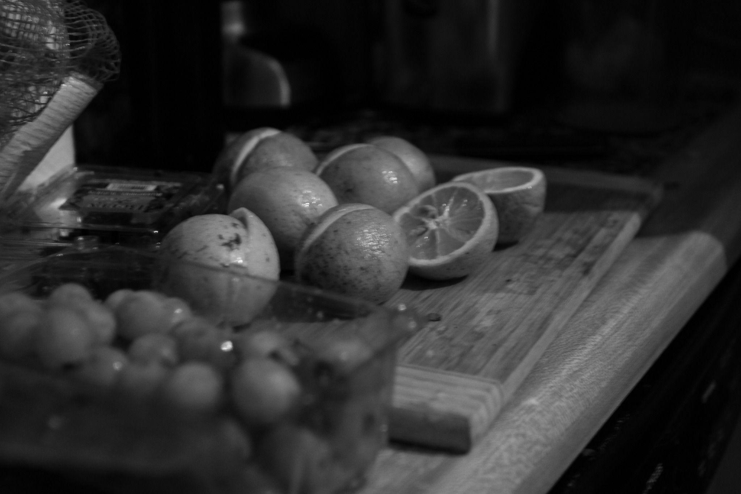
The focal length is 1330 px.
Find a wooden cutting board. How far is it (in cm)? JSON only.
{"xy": [507, 305], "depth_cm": 76.7}
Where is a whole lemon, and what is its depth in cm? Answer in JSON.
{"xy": [220, 264], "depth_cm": 71.2}
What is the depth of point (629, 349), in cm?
74.9
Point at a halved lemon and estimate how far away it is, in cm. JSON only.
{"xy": [448, 230], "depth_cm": 80.6}
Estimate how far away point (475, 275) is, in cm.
81.2
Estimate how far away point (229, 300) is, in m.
0.64
